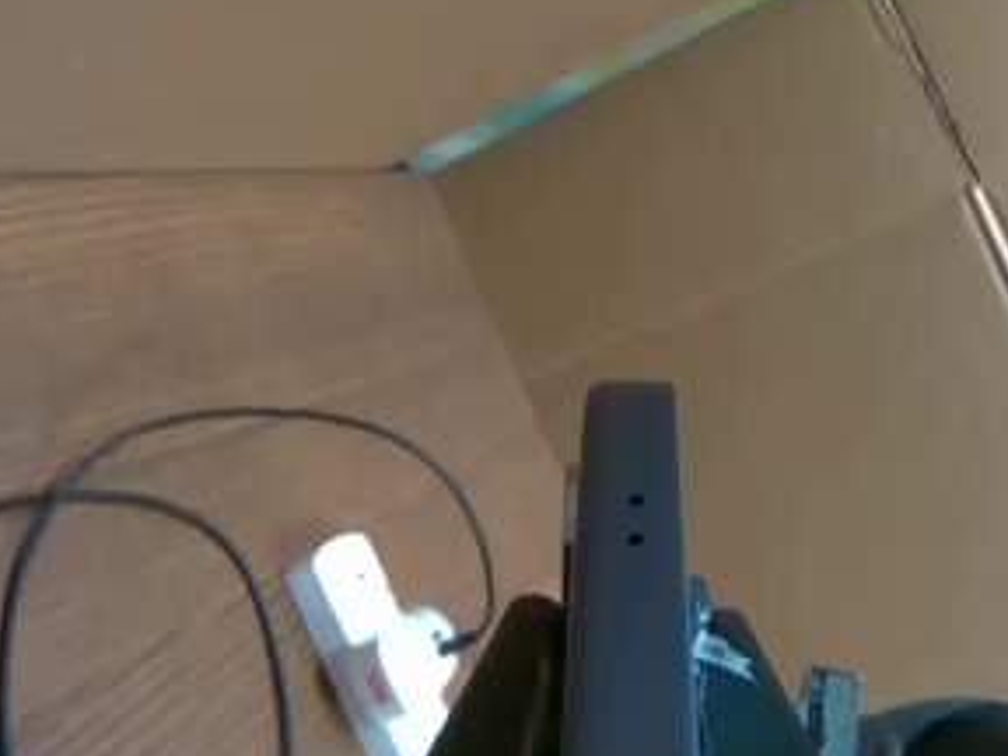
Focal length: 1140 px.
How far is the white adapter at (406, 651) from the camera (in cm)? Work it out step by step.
Physical size ≈ 7.3 cm
Edge pixels: (335, 684), (453, 630)
Size in pixels = √((453 − 335)² + (684 − 630)²) = 130 px
Distance = focal length × physical size / size in pixels = 1140 × 7.3 / 130 = 64.0 cm
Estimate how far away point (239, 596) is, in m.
0.63
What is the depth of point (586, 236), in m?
1.04
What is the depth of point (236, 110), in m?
0.68
